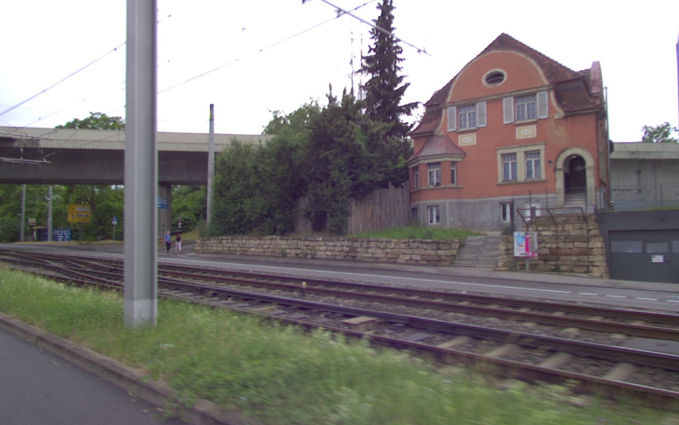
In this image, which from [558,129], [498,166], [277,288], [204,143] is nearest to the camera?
[277,288]

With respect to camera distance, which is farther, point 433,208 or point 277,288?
point 433,208

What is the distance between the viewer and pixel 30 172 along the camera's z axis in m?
45.1

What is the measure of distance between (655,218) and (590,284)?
743cm

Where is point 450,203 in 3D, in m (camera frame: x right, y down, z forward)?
(6.72, -0.52, 28.56)

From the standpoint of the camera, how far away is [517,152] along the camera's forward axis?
27219mm

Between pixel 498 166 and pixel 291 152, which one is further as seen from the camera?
pixel 291 152

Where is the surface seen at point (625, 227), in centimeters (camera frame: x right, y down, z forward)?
(1302, 65, 2119)

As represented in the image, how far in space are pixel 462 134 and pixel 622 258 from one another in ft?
37.7

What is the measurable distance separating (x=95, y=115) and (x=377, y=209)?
49892 millimetres

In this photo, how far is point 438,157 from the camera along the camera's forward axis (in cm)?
2904

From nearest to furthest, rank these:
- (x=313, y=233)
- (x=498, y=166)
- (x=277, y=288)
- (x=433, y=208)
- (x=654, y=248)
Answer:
(x=277, y=288) → (x=654, y=248) → (x=498, y=166) → (x=313, y=233) → (x=433, y=208)

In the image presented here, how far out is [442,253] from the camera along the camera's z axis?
22.2 meters

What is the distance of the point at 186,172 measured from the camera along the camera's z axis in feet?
157

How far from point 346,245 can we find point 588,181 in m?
14.5

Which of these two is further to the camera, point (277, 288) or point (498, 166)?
point (498, 166)

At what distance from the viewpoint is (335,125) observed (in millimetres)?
27879

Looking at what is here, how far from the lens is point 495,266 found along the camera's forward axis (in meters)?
20.5

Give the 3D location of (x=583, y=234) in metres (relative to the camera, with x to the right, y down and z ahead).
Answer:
(11.03, 0.98, 21.15)

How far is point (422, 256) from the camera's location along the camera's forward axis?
907 inches

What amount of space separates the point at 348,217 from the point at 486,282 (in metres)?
13.0

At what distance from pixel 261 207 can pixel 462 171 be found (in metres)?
13.5

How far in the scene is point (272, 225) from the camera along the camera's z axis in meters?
32.4
